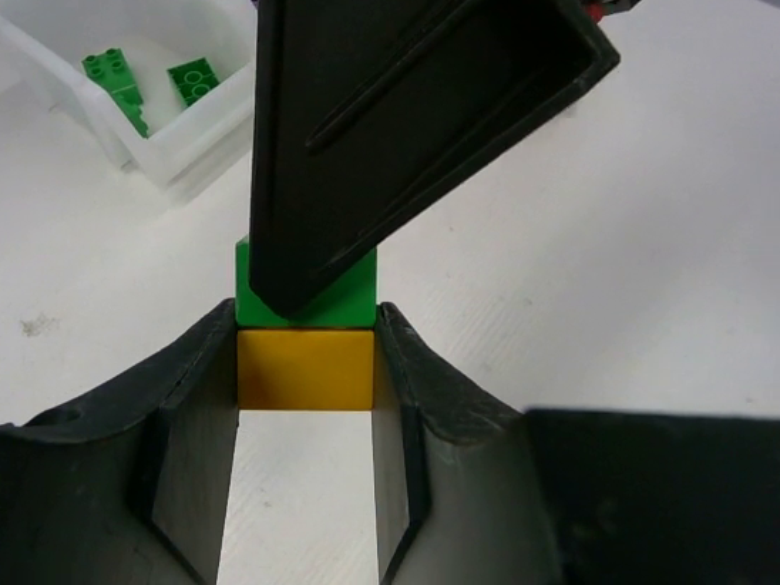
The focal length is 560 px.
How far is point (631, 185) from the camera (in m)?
0.389
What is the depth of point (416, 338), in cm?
11.5
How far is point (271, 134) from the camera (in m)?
0.102
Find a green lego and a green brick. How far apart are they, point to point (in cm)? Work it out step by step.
Green lego: pixel (194, 78), depth ≈ 41.5 cm
Green brick: pixel (346, 306), depth ≈ 12.3 cm
Difference in the image plane ≈ 17.4 cm
Depth difference = 41.5 - 12.3 = 29.2 cm
Straight-line distance = √(difference in the image plane² + depth difference²) = √(17.4² + 29.2²) = 34.0 cm
